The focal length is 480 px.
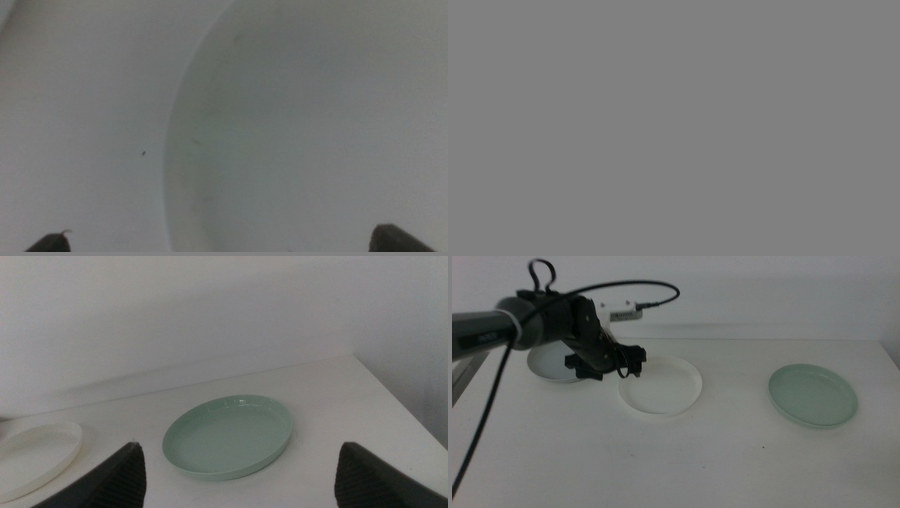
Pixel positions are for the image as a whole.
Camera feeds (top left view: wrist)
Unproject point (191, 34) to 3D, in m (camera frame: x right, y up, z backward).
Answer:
(-0.012, 0.035, -0.187)

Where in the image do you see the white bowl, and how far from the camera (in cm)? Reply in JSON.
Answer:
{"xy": [365, 131], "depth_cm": 19.0}

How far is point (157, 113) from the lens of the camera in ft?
0.59

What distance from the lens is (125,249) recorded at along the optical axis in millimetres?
171

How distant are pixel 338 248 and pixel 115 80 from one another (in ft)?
0.34

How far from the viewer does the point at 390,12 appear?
0.655 feet

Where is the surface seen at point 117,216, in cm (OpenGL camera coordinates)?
(-3.8, -3.3, -17.2)

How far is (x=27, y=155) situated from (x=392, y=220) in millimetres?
138

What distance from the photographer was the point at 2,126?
0.17 m

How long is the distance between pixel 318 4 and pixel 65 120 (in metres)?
0.11

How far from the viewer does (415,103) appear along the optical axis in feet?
0.64

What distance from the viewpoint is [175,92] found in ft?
0.60

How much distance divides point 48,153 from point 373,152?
122 mm

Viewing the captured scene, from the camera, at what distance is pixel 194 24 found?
0.19 meters

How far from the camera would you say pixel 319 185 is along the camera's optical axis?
0.606ft
